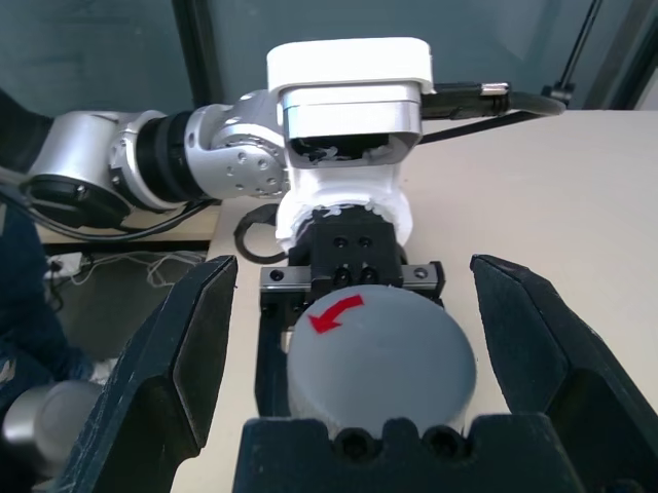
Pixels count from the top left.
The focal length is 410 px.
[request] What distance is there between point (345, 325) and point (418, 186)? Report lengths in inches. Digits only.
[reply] 18.1
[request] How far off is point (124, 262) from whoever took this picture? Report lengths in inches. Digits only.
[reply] 45.0
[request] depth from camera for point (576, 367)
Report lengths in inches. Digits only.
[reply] 2.9
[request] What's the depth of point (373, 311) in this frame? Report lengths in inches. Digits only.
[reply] 4.6
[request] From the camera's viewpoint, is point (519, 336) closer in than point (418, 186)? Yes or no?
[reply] yes
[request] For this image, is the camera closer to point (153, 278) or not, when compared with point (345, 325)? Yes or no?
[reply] no
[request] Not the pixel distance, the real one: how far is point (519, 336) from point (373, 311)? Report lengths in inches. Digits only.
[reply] 1.5
